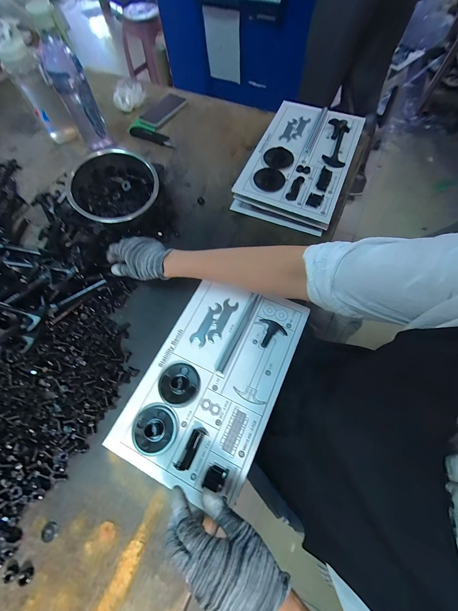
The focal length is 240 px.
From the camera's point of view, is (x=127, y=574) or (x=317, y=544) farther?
(x=127, y=574)

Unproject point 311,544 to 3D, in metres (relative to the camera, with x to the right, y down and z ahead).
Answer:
(0.095, 0.275, 0.276)

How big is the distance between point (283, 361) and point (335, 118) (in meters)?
0.660

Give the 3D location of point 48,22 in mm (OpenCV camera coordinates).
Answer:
(-482, -757, 640)

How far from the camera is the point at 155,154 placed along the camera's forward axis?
709mm

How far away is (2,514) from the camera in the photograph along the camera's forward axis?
1.143 ft

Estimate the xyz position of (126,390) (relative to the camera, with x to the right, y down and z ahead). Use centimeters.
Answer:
(-18.3, 15.2, 42.9)

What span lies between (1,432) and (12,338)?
149 mm

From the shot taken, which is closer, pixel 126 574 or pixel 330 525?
pixel 330 525

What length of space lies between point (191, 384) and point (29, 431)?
10.45 inches

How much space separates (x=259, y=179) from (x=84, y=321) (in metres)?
0.476

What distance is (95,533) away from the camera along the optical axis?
347 millimetres

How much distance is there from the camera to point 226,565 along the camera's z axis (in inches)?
9.29

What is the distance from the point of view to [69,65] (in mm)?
526

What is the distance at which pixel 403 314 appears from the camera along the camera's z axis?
267 mm

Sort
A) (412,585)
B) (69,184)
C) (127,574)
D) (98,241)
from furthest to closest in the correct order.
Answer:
1. (98,241)
2. (69,184)
3. (127,574)
4. (412,585)

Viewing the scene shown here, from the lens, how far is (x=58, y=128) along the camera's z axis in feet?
2.209

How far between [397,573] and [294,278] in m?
0.299

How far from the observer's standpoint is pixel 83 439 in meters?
0.393

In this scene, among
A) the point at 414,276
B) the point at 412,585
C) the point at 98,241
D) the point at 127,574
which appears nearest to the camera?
the point at 412,585

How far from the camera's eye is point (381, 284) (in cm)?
26.5

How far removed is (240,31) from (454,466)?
187.8 cm

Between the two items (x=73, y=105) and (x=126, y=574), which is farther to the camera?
(x=73, y=105)
